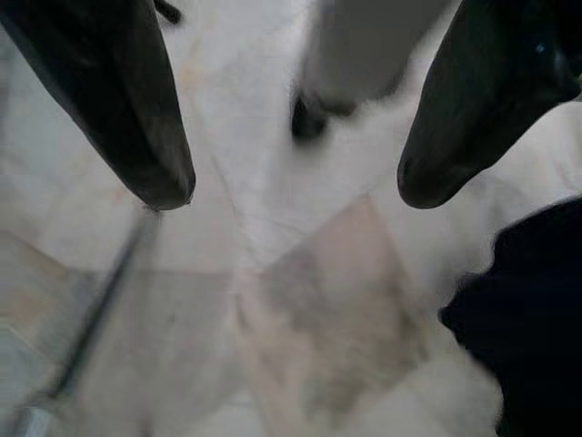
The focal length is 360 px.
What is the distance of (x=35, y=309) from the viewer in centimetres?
61.4

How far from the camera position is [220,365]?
62.9 cm

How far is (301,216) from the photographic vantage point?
629mm

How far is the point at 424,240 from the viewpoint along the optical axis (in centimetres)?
63.7

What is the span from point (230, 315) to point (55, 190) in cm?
36.0

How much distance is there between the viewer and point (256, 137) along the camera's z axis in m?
0.62

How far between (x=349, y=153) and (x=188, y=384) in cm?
48.2

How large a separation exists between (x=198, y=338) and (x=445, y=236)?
0.46 meters

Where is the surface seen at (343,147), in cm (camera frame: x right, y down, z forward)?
(8.9, -12.9, 62.9)

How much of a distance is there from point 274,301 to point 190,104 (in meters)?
0.36

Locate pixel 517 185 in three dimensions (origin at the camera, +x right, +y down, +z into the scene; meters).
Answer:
(0.398, -0.067, 0.643)

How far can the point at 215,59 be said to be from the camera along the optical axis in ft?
2.02

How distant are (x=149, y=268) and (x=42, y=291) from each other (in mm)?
184

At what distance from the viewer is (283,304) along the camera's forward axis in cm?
63.1

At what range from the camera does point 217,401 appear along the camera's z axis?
630 millimetres

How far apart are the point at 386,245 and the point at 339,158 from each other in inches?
6.64

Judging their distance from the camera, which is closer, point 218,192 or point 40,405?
point 40,405

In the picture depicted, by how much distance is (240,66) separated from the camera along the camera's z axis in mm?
619

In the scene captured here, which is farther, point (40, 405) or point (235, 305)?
point (235, 305)

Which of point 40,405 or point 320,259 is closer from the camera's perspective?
point 40,405

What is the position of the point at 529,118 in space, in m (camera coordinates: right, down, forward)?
(0.052, -0.023, 0.080)
